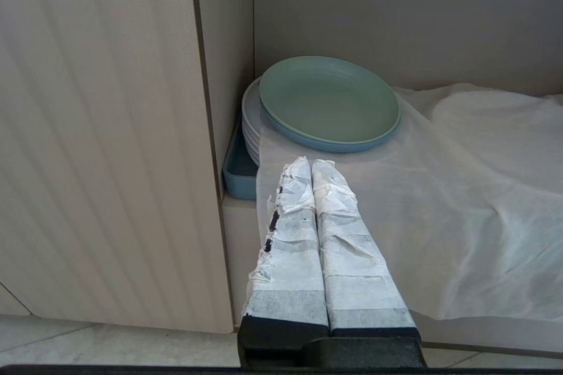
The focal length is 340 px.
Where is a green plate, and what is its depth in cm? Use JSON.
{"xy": [326, 98], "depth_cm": 48.2}
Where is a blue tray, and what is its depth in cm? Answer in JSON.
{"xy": [241, 170], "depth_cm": 39.4}
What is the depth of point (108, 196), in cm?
36.8
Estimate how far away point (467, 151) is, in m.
0.416
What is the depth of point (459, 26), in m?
0.575
